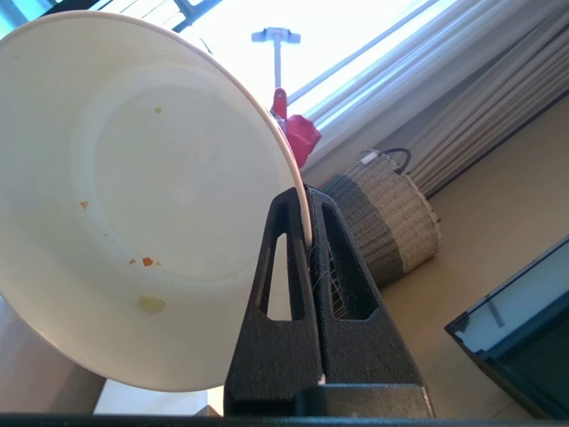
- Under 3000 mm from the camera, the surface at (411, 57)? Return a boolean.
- true
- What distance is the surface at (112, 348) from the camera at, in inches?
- Somewhere near 6.6 in.
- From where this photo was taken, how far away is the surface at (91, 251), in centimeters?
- Estimated at 17.7 cm.
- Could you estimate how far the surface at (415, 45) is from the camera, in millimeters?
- Close to 1404 mm.
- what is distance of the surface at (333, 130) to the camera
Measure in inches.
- Close to 54.5 in.
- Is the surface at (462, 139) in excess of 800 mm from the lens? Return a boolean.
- true
